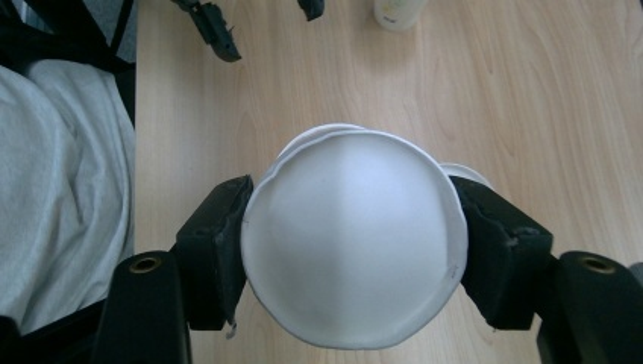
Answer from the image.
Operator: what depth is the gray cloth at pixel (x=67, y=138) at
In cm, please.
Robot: 34.4
